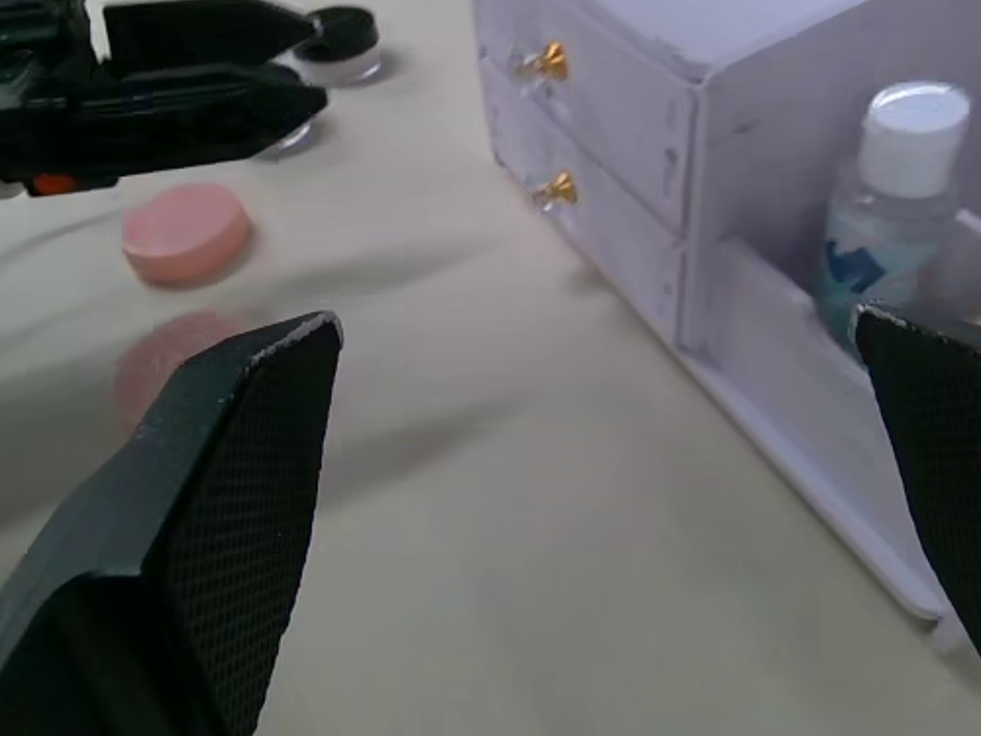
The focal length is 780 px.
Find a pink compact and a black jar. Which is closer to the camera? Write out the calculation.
Pink compact: at (187, 234), depth ~ 32.4 cm
Black jar: at (336, 40), depth ~ 43.2 cm
Compare the depths: 32.4 < 43.2
Closer to the camera: pink compact
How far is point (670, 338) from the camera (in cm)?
25.7
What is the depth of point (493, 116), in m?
0.344
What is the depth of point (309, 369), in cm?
9.0
